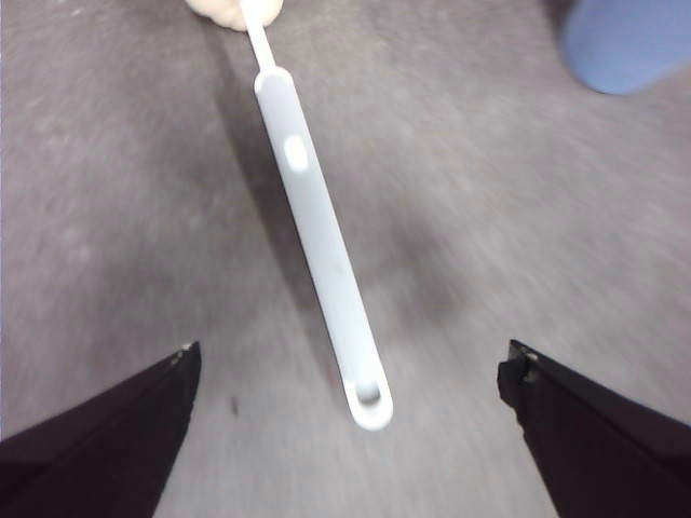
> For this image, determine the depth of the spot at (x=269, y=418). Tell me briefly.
Depth: 8.6 inches.
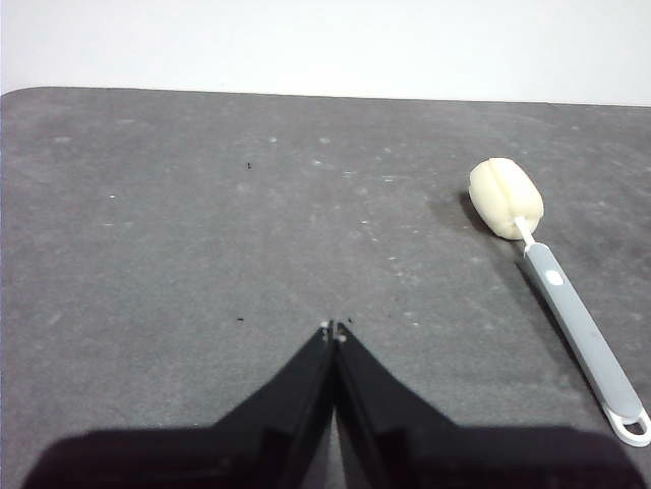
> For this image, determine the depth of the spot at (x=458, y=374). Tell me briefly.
Depth: 11.0 inches.
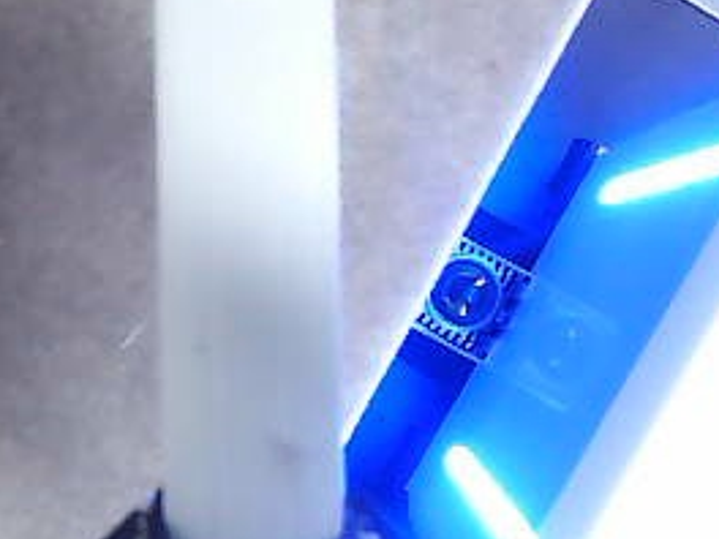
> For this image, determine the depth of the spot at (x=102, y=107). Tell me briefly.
Depth: 8.7 inches.
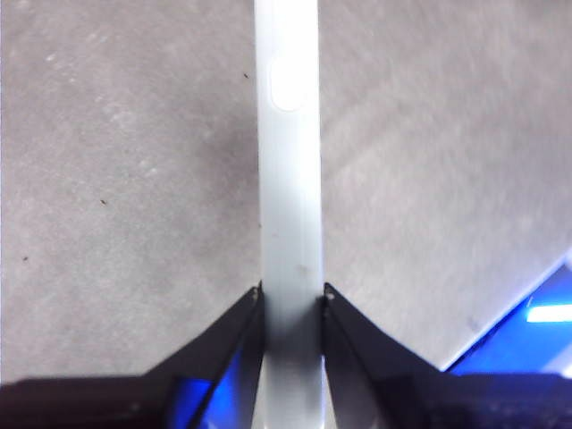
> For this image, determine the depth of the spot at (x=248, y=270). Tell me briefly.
Depth: 11.6 inches.
